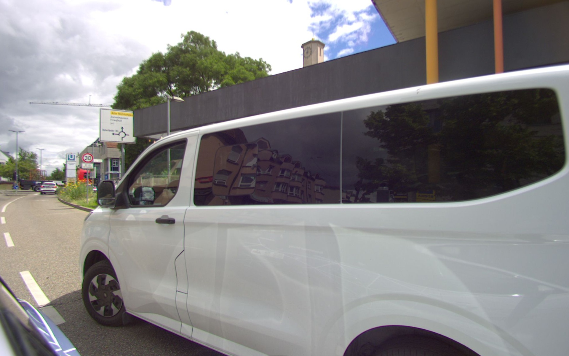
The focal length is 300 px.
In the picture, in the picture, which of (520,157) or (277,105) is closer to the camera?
(520,157)

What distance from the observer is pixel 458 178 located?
4.42ft

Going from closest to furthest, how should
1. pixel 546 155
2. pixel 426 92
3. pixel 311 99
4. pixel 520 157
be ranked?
pixel 546 155, pixel 520 157, pixel 426 92, pixel 311 99

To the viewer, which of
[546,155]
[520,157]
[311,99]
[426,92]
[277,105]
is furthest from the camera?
[277,105]

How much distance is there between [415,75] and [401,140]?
0.31 m

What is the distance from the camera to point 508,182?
124 centimetres

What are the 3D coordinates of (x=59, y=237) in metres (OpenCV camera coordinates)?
(-5.96, 1.59, 7.99)

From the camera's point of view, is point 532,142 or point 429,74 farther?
point 429,74

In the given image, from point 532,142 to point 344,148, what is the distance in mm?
863

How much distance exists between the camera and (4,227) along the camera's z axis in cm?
996

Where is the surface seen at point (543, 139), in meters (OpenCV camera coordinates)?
(1.10, -0.15, 1.24)

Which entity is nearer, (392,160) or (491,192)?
(491,192)

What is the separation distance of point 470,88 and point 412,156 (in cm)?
38

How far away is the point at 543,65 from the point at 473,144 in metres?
0.40

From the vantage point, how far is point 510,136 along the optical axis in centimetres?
125

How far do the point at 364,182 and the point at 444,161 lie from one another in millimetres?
378

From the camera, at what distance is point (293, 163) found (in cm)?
180

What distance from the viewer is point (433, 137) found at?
4.63 feet

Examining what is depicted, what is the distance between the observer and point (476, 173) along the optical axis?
1.25m

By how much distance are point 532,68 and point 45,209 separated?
71.2 ft

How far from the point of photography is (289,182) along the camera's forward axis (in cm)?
192

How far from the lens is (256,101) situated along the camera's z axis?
203cm

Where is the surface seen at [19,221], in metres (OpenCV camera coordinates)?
(-10.35, 1.72, 11.73)
